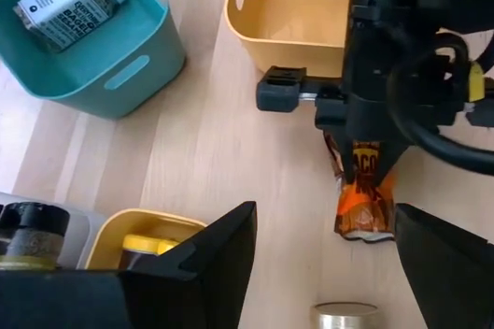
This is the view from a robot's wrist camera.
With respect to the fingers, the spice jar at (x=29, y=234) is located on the left.
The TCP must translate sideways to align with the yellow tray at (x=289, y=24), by 13 mm left.
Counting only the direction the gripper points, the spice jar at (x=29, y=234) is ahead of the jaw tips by 101 mm.
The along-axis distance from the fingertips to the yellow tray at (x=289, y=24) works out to 288 mm.
